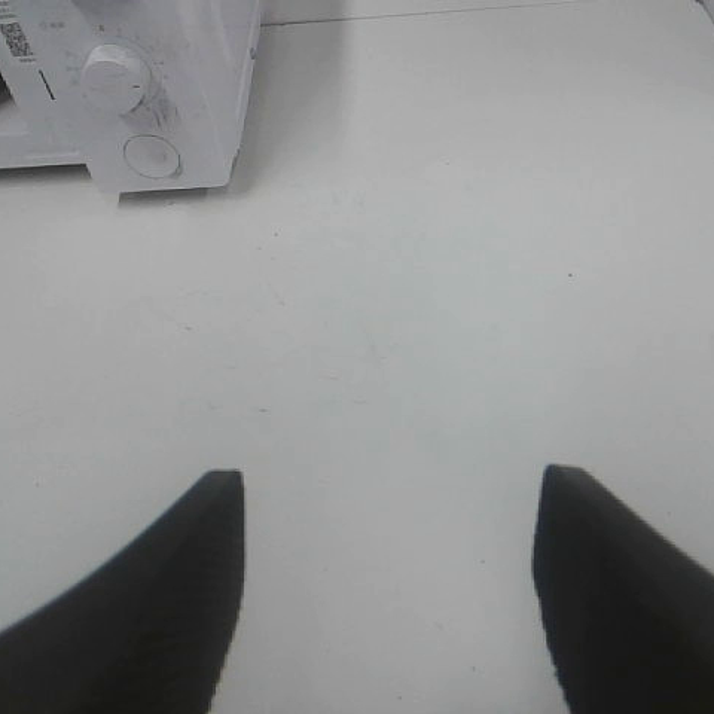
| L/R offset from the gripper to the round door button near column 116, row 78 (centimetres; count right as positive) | -15.1 |
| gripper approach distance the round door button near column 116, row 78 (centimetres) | 36.1 |
